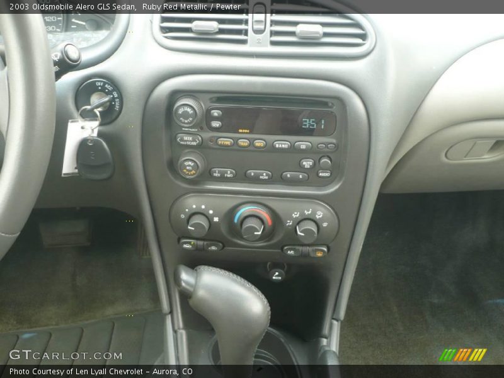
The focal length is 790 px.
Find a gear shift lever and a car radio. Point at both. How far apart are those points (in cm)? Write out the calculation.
Gear shift lever: pixel (227, 309), depth ≈ 81.8 cm
Car radio: pixel (256, 138), depth ≈ 87.4 cm
Gap across the image ≈ 18.3 cm
Depth gap = 87.4 - 81.8 = 5.6 cm
Distance = √(gap across the image² + depth gap²) = √(18.3² + 5.6²) = 19.1 cm
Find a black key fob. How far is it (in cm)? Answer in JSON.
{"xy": [94, 159], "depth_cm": 87.6}
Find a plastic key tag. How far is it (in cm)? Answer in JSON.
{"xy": [75, 139], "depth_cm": 86.9}
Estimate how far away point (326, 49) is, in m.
0.836
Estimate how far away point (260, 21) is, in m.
0.832
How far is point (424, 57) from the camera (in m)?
0.865
